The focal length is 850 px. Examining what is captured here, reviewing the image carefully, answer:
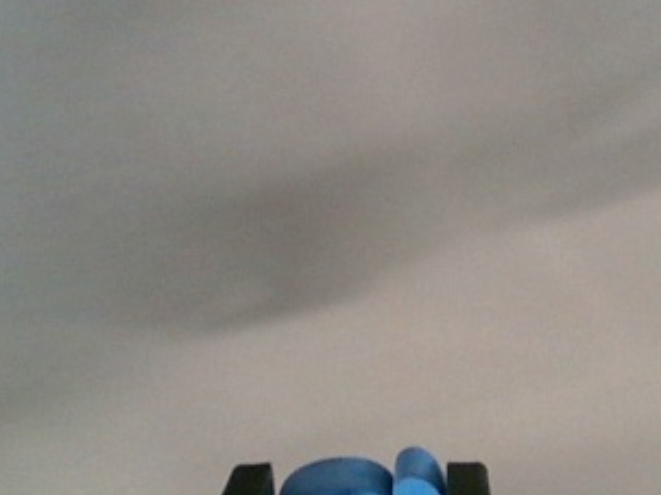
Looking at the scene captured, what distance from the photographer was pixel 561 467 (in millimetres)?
306

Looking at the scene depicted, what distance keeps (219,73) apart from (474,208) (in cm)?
7.3

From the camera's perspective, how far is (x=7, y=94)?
193mm

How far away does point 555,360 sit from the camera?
261mm

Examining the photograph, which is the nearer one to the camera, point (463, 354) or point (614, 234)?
point (614, 234)

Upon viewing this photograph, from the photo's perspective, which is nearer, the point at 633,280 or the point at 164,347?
the point at 633,280

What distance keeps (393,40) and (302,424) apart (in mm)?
149

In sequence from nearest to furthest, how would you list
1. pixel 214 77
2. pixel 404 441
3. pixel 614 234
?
1. pixel 214 77
2. pixel 614 234
3. pixel 404 441

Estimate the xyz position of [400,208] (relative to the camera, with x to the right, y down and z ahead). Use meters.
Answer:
(0.018, -0.010, 0.216)

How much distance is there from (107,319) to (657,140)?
0.158m

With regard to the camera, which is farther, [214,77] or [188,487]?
[188,487]

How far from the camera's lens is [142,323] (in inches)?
9.80

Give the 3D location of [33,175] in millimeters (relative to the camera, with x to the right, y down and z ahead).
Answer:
(-71, -18, 210)

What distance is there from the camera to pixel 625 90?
189 millimetres

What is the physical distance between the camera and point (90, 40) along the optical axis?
18.3 cm

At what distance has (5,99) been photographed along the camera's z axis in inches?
7.64

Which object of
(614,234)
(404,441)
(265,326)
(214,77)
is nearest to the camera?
(214,77)

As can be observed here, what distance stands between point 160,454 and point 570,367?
0.141 meters

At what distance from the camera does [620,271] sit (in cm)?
23.2

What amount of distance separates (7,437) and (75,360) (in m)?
0.050

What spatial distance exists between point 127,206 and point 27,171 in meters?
0.025

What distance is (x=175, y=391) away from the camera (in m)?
0.272

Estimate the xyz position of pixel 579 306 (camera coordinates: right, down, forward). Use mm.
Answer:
(73, 17, 242)
